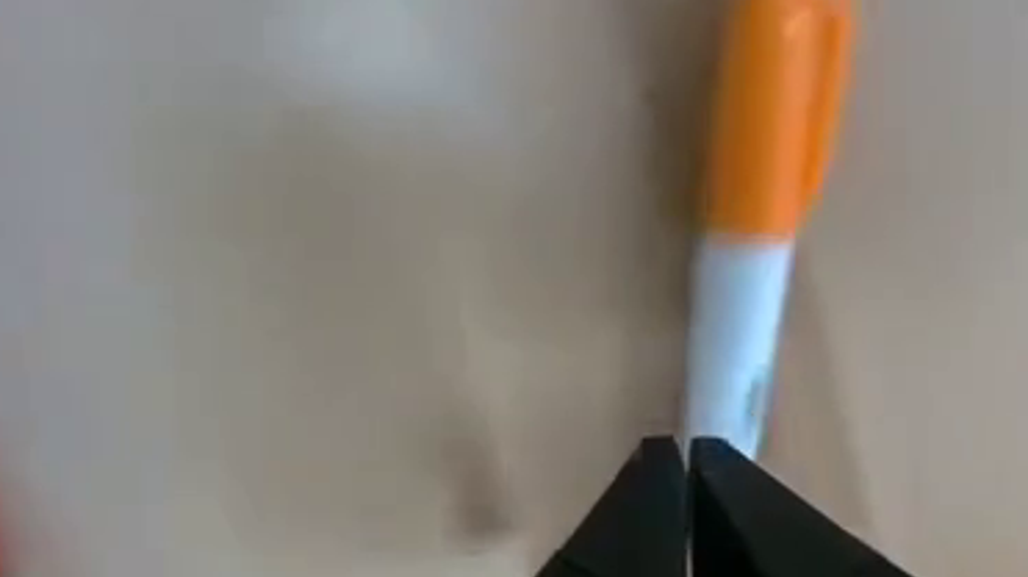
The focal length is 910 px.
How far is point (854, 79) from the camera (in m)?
0.123
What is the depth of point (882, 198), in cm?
12.9
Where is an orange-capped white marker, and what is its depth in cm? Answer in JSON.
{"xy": [788, 51], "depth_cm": 11.4}
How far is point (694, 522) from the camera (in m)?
0.091
